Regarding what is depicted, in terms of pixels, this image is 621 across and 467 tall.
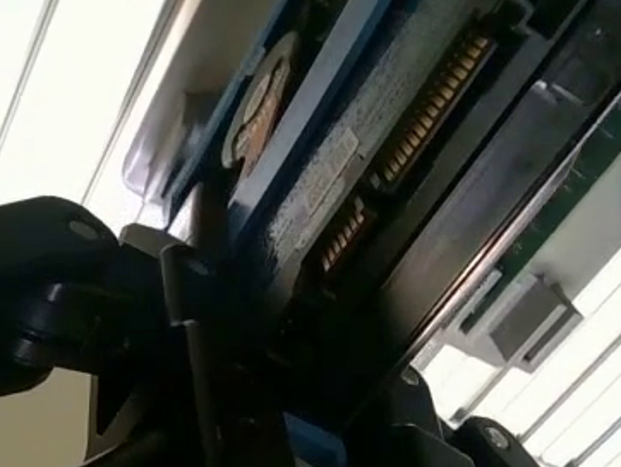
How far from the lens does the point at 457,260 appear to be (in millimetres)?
106

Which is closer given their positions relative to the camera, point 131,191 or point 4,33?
point 4,33

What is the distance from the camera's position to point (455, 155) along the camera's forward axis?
105 mm

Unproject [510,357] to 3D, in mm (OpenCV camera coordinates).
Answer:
(88, 56, 310)

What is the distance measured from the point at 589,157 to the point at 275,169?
0.579ft

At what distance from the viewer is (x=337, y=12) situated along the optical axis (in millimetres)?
158

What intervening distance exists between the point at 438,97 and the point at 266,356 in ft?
0.164

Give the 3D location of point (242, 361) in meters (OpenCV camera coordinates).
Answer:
(-0.010, 0.019, 0.099)

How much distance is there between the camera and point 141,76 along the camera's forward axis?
0.269 metres

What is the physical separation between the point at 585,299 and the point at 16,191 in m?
0.266

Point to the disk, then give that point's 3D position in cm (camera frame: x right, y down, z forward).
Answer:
(414,134), at (1.6, -1.5, 10.9)

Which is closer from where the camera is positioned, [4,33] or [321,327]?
[321,327]

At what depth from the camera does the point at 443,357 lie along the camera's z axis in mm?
346

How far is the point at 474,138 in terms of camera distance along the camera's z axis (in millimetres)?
103

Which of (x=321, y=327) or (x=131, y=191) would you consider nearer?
(x=321, y=327)

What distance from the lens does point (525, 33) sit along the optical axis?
0.099 m

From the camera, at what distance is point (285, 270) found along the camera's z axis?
0.120m

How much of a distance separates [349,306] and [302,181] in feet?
0.095
